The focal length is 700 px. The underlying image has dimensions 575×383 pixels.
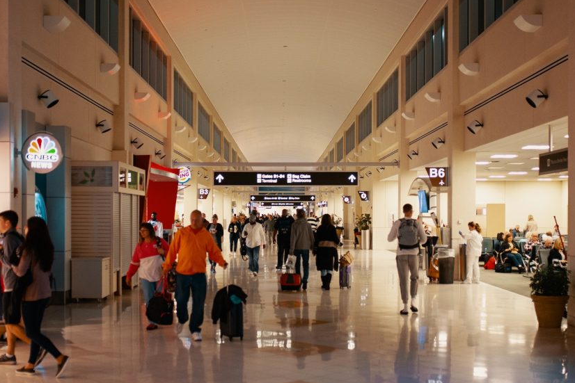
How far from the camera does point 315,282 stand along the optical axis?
1675 cm

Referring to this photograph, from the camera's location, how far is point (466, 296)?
45.4ft

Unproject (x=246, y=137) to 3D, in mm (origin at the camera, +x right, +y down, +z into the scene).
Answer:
(-3114, -4099, 52686)

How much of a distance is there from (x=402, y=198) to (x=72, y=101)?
13.9 meters

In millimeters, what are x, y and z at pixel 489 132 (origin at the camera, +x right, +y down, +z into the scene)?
(4444, -1300, 15258)

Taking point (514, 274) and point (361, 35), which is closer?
point (514, 274)

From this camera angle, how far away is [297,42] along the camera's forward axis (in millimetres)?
24774

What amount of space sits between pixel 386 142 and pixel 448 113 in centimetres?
1098

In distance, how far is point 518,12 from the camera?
12.6m

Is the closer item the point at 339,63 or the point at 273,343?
the point at 273,343

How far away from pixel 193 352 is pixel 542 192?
81.6 feet

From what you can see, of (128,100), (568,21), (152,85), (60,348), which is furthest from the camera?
(152,85)

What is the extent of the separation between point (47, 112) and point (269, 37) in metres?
13.0

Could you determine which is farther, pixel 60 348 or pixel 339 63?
pixel 339 63

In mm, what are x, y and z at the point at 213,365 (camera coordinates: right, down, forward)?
(-768, 1806, 7337)

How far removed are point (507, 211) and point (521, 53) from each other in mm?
18471

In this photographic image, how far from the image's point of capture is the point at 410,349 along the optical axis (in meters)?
8.24

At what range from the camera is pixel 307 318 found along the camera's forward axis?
10.8 metres

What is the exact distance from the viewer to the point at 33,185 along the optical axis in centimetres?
1070

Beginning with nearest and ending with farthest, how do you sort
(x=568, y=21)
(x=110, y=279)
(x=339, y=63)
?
(x=568, y=21)
(x=110, y=279)
(x=339, y=63)

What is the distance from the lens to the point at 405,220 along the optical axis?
1088 cm

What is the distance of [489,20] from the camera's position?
14.6m

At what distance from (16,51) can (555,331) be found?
8.74 m
